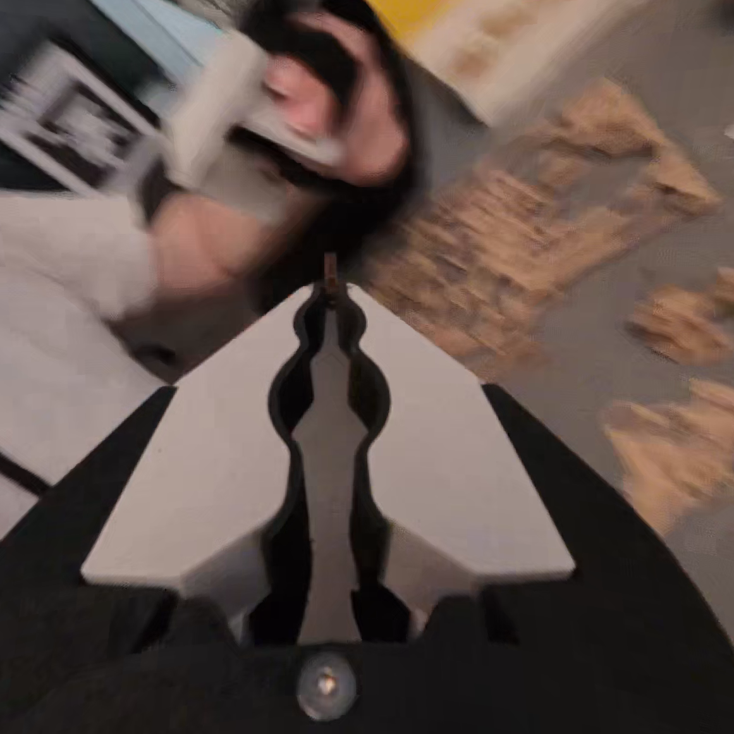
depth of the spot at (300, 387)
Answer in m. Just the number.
0.105
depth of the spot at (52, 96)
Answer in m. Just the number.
0.763
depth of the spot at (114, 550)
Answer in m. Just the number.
0.066
